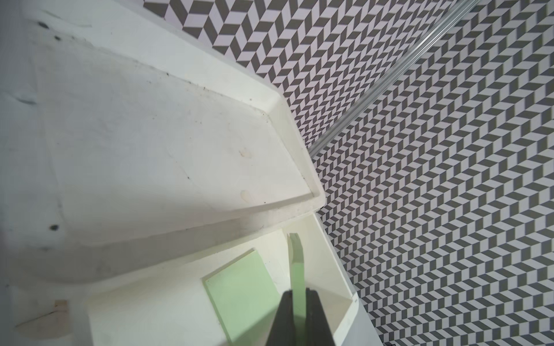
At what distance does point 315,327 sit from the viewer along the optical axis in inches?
2.63

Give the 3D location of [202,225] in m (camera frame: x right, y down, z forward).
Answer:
(-0.063, 0.028, 0.137)

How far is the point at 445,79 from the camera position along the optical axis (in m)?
0.59

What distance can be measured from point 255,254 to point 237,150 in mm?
131

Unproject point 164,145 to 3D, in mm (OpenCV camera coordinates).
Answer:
(-100, -28, 152)

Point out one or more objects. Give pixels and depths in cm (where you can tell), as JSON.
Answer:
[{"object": "open drawer", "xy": [333, 263], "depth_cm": 28.2}, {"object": "held green note", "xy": [297, 263]}]

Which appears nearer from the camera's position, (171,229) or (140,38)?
(171,229)

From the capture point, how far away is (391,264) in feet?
2.28

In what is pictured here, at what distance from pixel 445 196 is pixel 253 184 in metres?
0.65

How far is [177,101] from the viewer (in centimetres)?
18.7

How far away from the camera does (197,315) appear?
18.0 cm

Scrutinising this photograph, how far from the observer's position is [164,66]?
0.19 m

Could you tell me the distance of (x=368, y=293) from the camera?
742 millimetres

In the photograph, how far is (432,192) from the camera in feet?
2.04

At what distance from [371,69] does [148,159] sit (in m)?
0.67

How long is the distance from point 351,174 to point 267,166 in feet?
1.93

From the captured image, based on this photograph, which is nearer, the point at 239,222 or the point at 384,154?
the point at 239,222

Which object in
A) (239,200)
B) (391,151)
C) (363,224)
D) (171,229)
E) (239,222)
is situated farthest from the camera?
(363,224)
